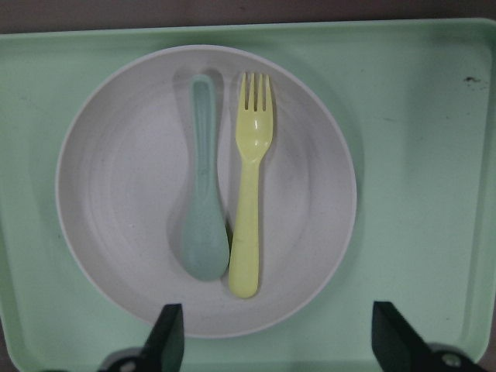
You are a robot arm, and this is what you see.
Input: How far do the fingertips need to slide left or right to match up with the pale yellow fork at pixel 253,122? (Unit: cm)
Output: left by 0.9
Input: What's the forward offset of the pale yellow fork at pixel 253,122 from the fingertips along the tool axis? (Unit: cm)
Output: 9.6
Input: Vertically, in the gripper's view, how far is the pale yellow fork at pixel 253,122 from the jaws' center line? (Unit: cm)
Output: up by 9.1
